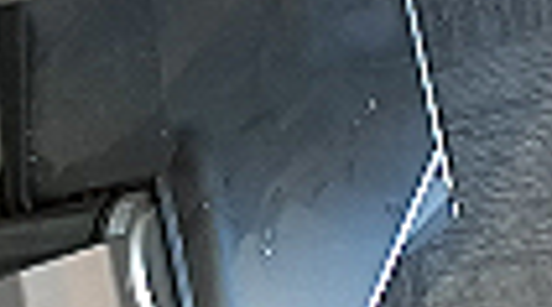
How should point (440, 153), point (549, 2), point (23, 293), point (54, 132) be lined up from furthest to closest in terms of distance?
point (549, 2)
point (54, 132)
point (440, 153)
point (23, 293)

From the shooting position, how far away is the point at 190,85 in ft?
1.41

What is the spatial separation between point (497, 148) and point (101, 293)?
22.56 inches

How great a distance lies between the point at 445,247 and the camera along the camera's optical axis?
68.2cm

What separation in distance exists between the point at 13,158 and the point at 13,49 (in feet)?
0.43

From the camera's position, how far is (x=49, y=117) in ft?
1.60

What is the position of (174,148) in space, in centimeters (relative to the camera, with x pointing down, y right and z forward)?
(-0.5, -9.5, 42.0)

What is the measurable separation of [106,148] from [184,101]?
10.9 cm

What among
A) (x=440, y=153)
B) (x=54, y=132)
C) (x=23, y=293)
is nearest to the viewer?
(x=23, y=293)

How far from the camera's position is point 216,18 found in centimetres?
43.2

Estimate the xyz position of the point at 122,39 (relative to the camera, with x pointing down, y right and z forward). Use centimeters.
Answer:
(-12.5, -16.8, 48.9)

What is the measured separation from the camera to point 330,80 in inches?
16.01

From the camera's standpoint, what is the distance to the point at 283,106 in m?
0.41

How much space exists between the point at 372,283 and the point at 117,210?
22.0cm

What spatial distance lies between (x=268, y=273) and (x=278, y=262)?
0.01m

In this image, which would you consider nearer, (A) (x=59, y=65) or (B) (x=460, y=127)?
(A) (x=59, y=65)

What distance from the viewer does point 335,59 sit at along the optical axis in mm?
407

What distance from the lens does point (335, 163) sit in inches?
15.76

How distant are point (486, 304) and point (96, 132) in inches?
23.11

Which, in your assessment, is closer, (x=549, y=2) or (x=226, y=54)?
(x=226, y=54)

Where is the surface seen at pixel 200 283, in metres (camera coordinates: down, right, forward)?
(0.120, -0.070, 0.411)

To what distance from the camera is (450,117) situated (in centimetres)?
66.8
